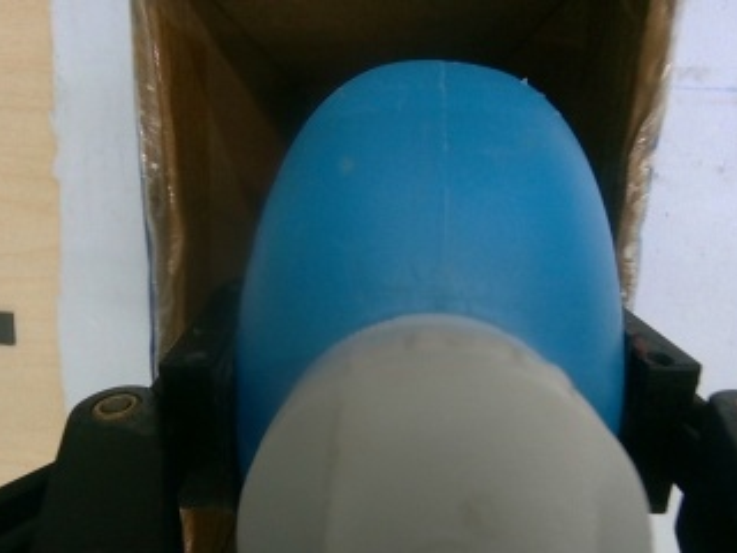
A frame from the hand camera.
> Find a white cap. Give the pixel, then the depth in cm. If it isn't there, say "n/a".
(441, 459), 4.8 centimeters
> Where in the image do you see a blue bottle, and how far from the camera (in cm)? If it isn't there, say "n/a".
(441, 217), 6.8 centimeters
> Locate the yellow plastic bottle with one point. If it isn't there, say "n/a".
n/a
